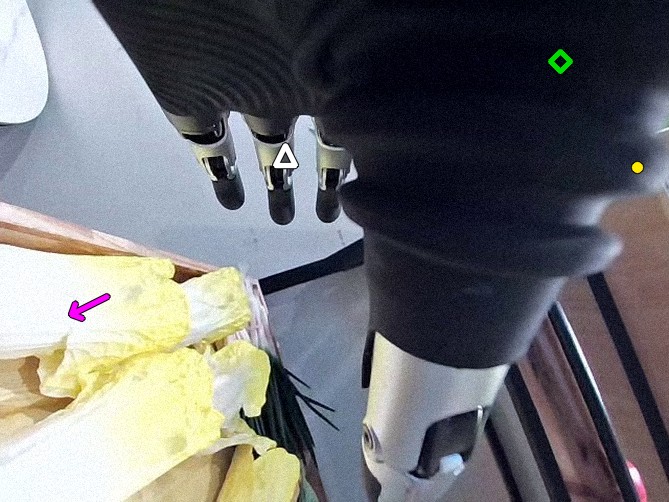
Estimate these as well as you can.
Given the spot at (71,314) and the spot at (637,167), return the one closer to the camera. the spot at (637,167)
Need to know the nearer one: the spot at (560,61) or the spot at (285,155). the spot at (560,61)
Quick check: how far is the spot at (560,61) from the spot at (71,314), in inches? roughly 10.6 inches
